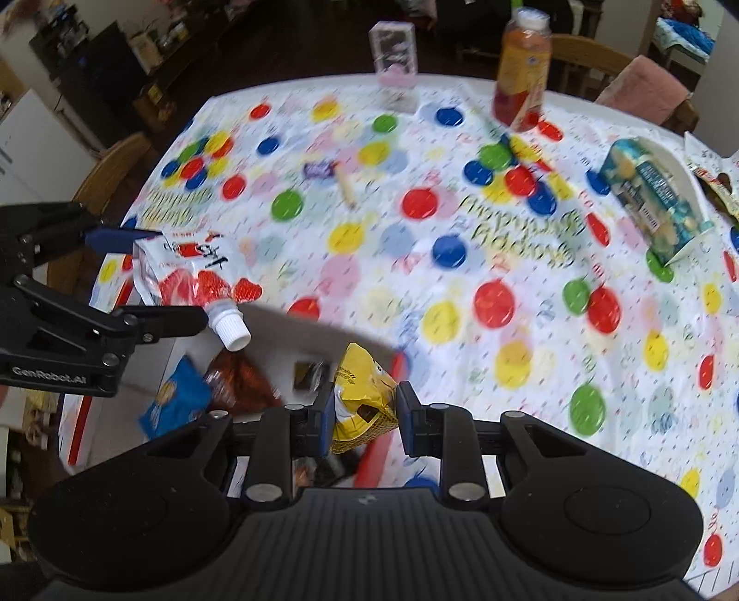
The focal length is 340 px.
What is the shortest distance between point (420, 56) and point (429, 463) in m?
2.14

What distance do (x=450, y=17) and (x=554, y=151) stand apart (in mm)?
1464

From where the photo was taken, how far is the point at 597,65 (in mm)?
528

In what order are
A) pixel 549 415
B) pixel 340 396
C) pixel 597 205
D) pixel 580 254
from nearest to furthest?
pixel 340 396, pixel 549 415, pixel 580 254, pixel 597 205

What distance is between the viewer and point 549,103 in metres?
0.44

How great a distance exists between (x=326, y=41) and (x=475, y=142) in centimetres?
226.4

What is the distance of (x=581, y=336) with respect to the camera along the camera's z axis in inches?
12.01

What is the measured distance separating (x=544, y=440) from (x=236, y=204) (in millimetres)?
463

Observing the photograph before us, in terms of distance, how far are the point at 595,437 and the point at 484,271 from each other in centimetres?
21.1

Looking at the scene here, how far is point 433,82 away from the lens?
48.8 centimetres

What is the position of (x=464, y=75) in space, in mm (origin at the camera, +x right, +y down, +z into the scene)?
(539, -1260, 1516)

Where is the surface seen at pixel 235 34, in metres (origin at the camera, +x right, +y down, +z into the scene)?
(-1.213, -2.562, 2.317)

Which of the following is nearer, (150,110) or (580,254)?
(580,254)

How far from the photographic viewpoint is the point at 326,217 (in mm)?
406

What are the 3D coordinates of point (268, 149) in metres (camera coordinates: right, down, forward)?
(-0.148, -0.241, 0.475)

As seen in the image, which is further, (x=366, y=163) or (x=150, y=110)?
(x=150, y=110)

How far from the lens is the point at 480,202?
38.4cm

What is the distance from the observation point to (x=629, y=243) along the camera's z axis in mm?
334

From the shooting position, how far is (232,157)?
483mm

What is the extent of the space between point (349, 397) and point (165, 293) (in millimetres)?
113

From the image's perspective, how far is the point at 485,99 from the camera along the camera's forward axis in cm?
45.4

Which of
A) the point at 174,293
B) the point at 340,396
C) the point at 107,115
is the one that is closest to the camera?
the point at 340,396

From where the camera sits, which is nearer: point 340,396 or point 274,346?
point 340,396
